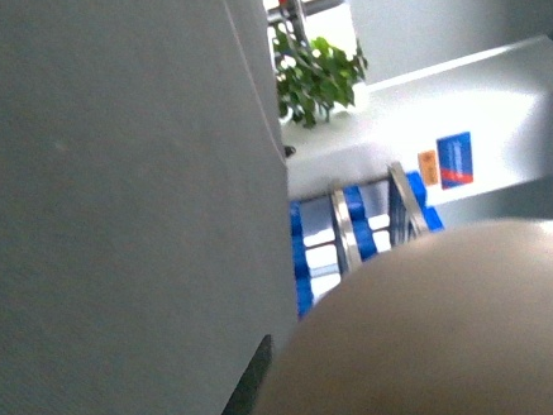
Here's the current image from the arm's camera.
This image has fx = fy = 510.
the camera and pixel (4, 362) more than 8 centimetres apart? yes
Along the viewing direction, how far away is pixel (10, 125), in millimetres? Somewhere near 233 millimetres.
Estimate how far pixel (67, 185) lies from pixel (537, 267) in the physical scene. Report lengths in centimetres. The distance is about 24.6 centimetres.
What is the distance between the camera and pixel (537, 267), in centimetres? 7.4 centimetres.
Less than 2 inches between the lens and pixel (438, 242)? no
